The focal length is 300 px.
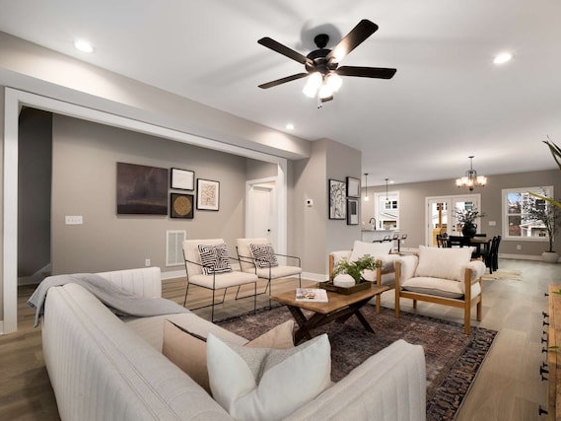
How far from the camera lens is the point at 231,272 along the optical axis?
12.0ft

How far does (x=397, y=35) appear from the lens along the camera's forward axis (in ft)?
8.18

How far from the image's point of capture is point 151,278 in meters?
2.62

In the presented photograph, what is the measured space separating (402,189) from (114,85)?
1035 cm

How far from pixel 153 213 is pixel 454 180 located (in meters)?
9.55

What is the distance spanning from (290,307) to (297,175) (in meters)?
3.61

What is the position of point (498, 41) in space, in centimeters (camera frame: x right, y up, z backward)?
(187, 145, -256)

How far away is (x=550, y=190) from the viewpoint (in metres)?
8.34

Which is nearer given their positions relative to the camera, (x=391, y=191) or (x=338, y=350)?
(x=338, y=350)

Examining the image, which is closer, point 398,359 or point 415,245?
point 398,359

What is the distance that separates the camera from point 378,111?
4164 millimetres

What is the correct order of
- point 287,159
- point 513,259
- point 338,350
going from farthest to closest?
point 513,259
point 287,159
point 338,350

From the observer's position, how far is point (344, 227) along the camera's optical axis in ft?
19.3

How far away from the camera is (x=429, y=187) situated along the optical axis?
416 inches

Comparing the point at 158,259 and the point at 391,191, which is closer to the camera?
the point at 158,259

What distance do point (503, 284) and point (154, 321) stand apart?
5800 mm

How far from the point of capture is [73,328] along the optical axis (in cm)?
117

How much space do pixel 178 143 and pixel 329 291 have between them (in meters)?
4.23

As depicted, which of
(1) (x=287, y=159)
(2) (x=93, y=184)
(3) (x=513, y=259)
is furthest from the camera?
(3) (x=513, y=259)

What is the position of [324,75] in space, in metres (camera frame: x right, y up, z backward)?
(0.38, 1.16, -2.55)

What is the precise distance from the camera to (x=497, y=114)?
4.24 meters

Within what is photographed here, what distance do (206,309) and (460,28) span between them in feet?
12.3

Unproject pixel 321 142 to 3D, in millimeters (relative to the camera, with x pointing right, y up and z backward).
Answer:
(767, 1267, -5503)
